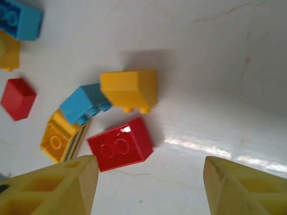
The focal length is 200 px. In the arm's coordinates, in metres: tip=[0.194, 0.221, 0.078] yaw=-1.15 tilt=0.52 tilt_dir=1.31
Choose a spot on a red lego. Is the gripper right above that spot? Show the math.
Red lego: pixel (120, 143)
Where the gripper would land: (185, 126)
Gap right in the picture ≈ -0.047 m
Gap up in the picture ≈ -0.014 m
Picture right, in the arm's axes = (cos(yaw), sin(yaw)) = (cos(-1.15), sin(-1.15)) = (0.408, -0.913)
Picture up, in the arm's axes = (-sin(yaw), cos(yaw)) = (0.913, 0.408)
Move = gap right × picture right + gap up × picture up = -0.047 × (0.408, -0.913) + (-0.014) × (0.913, 0.408) = (-0.032, 0.037) m
Goal = tip + move = (0.194, 0.221) + (-0.032, 0.037) = (0.162, 0.258) m
Distance to move = √((-0.032)² + 0.037²) = 0.049 m
Lined up (within 0.02 m)? 0.049 ≥ 0.02, so no
